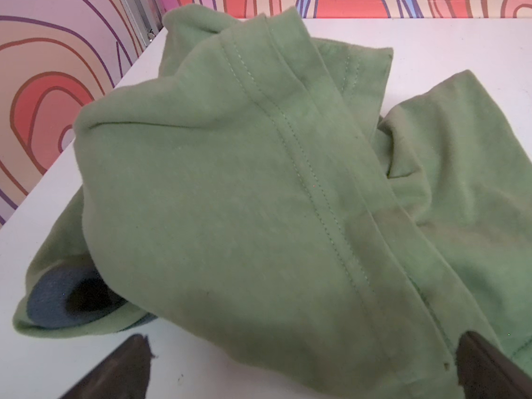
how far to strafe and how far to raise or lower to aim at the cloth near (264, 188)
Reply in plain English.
0.015 metres to the left and 0.020 metres up should do it.
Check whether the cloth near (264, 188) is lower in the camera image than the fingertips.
No.
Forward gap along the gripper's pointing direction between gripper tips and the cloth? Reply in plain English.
0.060 metres from the fingertips.
